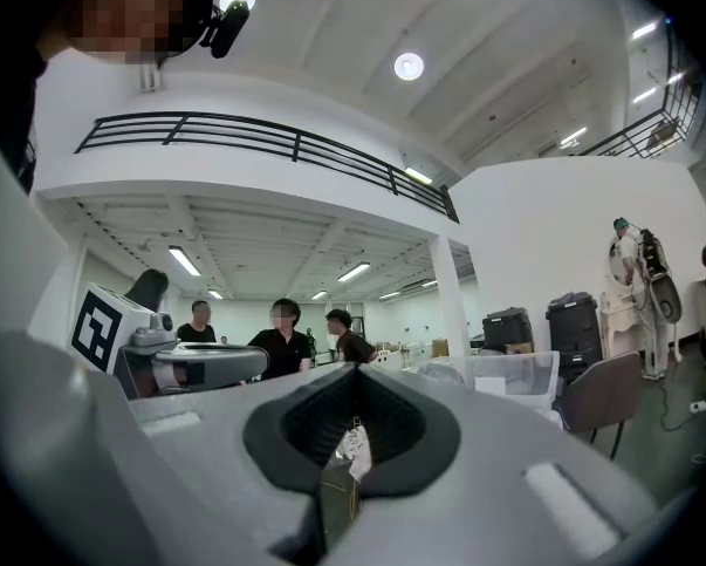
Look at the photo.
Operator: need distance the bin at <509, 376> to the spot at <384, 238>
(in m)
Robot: 2.63 meters.
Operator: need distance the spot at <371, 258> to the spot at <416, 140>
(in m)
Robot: 3.12 meters.
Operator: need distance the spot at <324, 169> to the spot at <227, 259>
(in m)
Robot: 2.62 meters.
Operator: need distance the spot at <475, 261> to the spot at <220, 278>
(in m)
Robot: 5.40 meters.
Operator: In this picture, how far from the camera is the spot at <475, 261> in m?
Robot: 2.72 meters.
